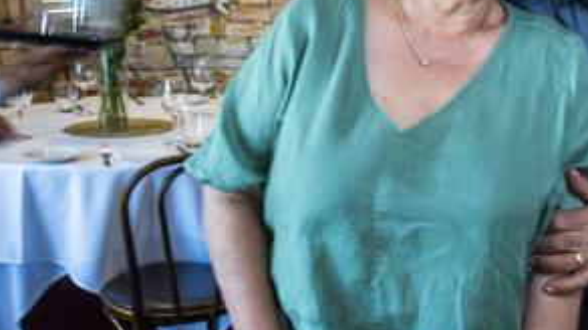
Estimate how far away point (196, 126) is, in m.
3.663
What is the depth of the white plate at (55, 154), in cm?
322.2
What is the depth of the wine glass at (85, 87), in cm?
424.6
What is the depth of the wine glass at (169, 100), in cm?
418.4
